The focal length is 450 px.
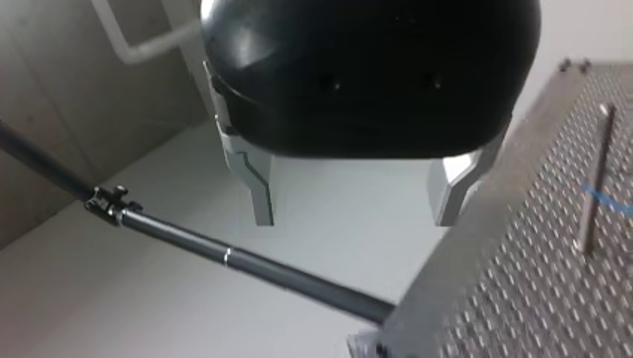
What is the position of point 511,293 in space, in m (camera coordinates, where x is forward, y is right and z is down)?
(0.421, 0.175, 0.093)

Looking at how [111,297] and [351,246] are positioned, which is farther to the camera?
[111,297]

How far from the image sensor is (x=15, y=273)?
1975 mm

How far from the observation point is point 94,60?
2205mm

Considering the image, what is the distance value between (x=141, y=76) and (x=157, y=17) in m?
0.32

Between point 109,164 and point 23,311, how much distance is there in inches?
33.90

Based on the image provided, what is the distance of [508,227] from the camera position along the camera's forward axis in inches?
19.42

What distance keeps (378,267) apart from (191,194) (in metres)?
1.01

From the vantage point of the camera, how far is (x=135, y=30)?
2272mm

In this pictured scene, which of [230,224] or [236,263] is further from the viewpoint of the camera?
[230,224]

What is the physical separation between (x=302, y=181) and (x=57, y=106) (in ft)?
3.97

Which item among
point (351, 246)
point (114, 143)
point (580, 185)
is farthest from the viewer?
point (114, 143)

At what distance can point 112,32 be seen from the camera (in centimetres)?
199.8

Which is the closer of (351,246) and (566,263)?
(566,263)

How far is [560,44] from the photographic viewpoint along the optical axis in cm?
121.3

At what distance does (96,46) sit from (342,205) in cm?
147.0

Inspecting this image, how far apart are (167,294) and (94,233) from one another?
0.69 metres

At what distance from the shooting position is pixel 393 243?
1494 millimetres

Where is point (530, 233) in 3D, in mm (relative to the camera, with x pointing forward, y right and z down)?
(478, 219, 42)

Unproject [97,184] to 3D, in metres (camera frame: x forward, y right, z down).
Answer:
(2.344, -1.152, -0.046)

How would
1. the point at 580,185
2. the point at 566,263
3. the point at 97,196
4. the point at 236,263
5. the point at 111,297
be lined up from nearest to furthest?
the point at 566,263 → the point at 580,185 → the point at 236,263 → the point at 97,196 → the point at 111,297

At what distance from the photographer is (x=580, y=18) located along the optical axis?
3.764 feet

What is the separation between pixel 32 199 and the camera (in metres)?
2.21
